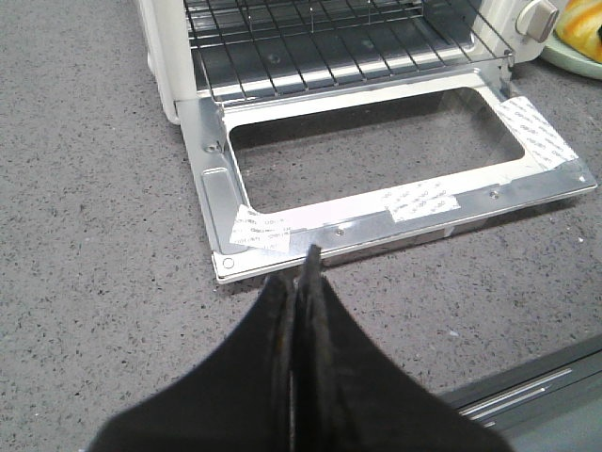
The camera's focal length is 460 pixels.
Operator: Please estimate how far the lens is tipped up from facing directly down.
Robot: 36°
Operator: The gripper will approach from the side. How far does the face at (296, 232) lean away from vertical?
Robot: 86°
